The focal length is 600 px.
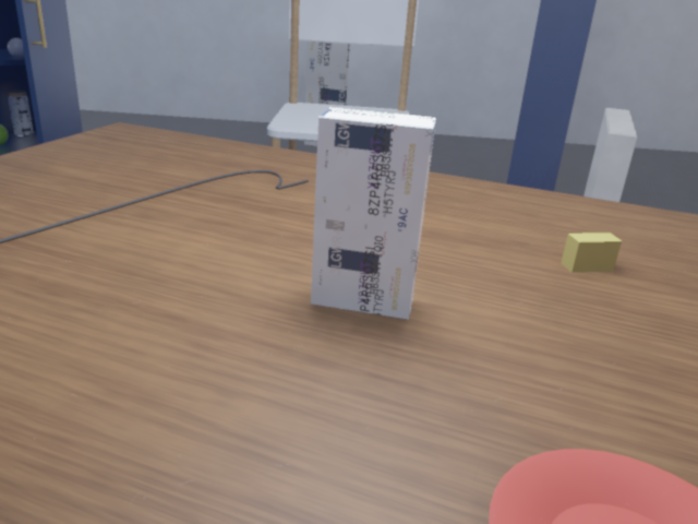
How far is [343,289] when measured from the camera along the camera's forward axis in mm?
522

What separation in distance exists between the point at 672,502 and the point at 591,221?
490 mm

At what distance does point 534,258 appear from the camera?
2.161 feet

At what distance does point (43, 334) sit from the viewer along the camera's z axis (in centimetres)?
46.4

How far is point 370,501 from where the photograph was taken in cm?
33.9

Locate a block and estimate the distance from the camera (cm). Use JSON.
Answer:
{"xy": [591, 252], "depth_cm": 62.5}

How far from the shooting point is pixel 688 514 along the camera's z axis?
0.334m

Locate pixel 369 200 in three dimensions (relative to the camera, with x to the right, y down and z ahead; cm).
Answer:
(1.6, -5.0, 48.4)

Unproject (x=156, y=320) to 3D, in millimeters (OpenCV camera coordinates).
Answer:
(-160, 49, 494)

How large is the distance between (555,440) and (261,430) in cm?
19.2

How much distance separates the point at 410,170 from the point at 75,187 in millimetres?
506

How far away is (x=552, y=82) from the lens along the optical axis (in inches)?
82.47

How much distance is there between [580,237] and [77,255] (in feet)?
1.683

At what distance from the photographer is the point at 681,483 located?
0.349 metres

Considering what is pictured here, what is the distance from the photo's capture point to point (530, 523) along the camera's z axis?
0.322 meters

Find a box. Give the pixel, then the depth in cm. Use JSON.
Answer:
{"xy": [369, 210], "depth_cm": 48.7}
